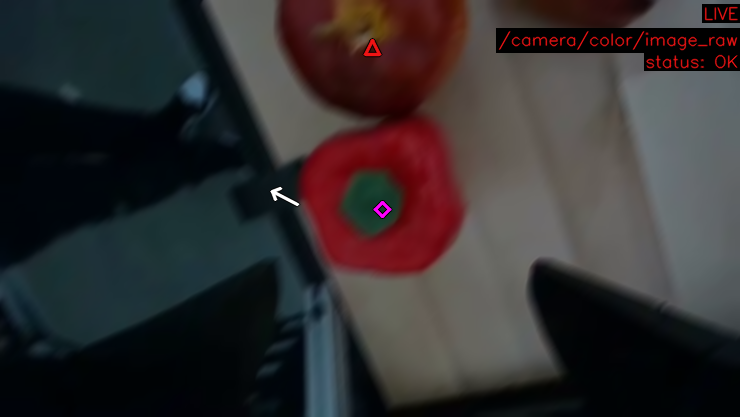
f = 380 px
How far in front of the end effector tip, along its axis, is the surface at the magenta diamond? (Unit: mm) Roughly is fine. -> About 46 mm, forward only.
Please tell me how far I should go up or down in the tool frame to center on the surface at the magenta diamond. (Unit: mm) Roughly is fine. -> A correction of 4 mm up.
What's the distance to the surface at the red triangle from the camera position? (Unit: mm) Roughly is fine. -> 131 mm from the camera.
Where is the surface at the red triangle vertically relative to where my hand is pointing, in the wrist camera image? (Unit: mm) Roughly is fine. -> Jog 63 mm up.
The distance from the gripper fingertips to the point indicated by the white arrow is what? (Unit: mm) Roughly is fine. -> That's about 155 mm.
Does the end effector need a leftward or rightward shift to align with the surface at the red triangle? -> Left, I think.
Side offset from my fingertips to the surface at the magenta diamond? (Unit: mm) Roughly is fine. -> From here, 7 mm left.
